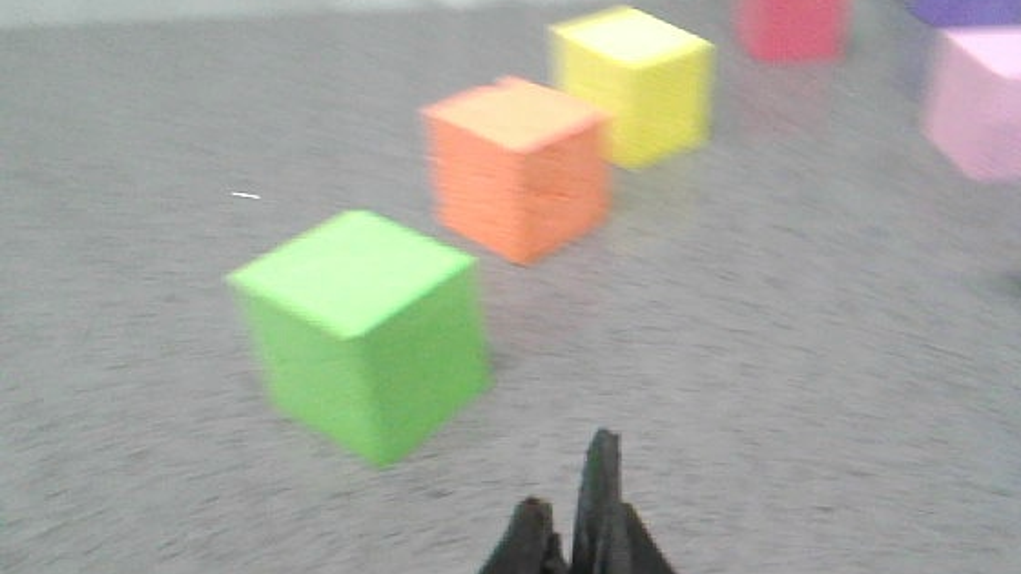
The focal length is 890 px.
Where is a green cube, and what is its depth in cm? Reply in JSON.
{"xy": [361, 312], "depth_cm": 29.7}
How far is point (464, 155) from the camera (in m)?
0.419
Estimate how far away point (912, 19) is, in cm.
70.7
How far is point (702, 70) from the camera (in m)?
0.502
